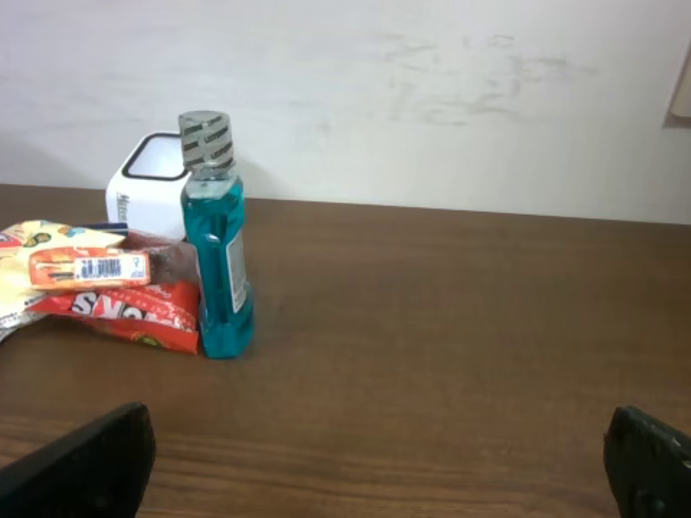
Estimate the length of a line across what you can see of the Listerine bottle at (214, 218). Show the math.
Real size ~ 17.6 cm
Endpoints: (204, 112), (227, 355)
Size in the image = sqrt((227 - 204)**2 + (355 - 112)**2) = 244 px
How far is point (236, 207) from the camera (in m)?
0.309
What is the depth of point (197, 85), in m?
0.569
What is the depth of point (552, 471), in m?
0.286
